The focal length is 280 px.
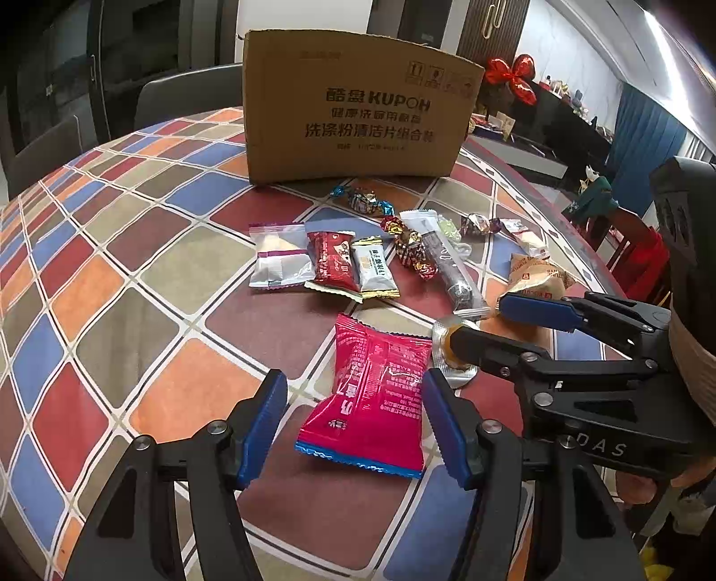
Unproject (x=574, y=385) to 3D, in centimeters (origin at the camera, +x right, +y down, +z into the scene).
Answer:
(8.5, 3.1, 7.8)

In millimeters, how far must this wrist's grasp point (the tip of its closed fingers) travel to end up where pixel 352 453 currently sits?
39

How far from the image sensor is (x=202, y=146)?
0.296 metres

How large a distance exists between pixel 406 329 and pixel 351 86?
20.0 centimetres

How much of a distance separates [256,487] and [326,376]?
0.068 m

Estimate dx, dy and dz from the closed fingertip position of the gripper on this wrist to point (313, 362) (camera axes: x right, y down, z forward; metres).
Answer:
(-0.021, -0.004, 0.012)

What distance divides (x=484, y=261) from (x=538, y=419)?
0.565ft

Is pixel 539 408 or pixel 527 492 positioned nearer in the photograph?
pixel 539 408

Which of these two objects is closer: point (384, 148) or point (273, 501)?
point (273, 501)

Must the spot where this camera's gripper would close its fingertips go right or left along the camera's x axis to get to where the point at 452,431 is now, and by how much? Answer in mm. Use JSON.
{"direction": "right", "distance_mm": 31}

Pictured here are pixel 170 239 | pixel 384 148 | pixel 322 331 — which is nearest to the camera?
pixel 322 331

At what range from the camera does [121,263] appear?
160mm

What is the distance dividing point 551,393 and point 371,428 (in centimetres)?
7.2

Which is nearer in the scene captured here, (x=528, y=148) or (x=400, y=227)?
(x=400, y=227)

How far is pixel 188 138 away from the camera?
318 millimetres

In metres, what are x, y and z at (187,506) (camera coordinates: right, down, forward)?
(-0.079, 0.095, 0.084)

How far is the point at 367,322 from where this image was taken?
16.1 cm

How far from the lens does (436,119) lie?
22.2 centimetres

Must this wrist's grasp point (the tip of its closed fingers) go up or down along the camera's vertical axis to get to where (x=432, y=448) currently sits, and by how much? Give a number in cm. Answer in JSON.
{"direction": "down", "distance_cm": 3.8}

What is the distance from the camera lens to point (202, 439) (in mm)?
64

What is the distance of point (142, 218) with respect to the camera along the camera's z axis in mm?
193

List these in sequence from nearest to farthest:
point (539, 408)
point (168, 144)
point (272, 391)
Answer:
1. point (539, 408)
2. point (272, 391)
3. point (168, 144)

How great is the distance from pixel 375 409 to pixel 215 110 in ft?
2.019

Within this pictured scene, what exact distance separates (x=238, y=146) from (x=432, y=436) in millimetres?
378

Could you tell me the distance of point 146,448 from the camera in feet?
0.182

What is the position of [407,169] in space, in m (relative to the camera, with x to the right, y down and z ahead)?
(0.058, -0.146, 0.269)

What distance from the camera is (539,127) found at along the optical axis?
2062 mm
